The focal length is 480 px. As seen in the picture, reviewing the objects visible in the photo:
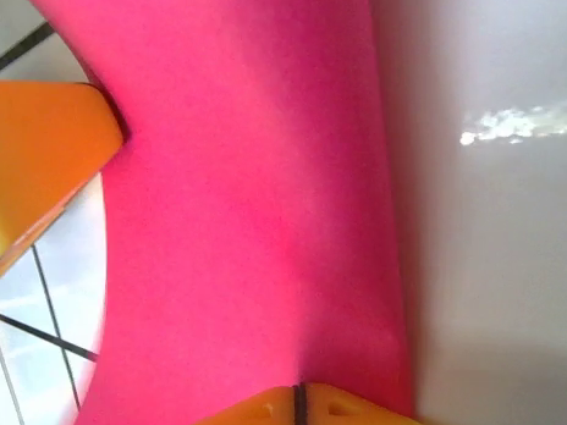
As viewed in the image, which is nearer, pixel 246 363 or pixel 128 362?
pixel 246 363

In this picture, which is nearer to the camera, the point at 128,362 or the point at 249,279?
the point at 249,279

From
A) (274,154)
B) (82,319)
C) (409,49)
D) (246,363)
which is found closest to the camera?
(409,49)

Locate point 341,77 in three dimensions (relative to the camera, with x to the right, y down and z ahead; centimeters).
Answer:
(0.9, -2.0, 7.2)

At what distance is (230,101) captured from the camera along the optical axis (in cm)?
8.8

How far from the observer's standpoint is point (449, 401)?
2.79 inches

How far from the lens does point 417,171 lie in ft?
0.217

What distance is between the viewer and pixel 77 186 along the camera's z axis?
102mm

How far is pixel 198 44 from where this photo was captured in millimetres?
90

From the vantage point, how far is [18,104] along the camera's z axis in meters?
0.095

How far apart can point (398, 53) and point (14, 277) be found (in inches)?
7.77

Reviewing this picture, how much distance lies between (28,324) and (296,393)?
6.64 inches

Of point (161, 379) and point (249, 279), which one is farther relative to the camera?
point (161, 379)

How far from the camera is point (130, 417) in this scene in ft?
0.517

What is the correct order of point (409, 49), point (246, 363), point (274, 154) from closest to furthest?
1. point (409, 49)
2. point (274, 154)
3. point (246, 363)

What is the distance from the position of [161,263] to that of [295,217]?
49 mm

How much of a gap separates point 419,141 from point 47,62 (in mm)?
113

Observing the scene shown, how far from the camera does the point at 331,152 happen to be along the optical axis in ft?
0.250

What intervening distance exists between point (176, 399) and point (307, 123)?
93 mm

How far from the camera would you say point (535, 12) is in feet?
0.172

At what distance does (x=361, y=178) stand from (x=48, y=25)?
0.101 metres

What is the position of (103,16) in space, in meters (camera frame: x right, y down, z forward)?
(-0.039, -0.043, 0.108)

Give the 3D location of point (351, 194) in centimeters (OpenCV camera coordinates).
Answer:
(1.1, -0.3, 7.6)
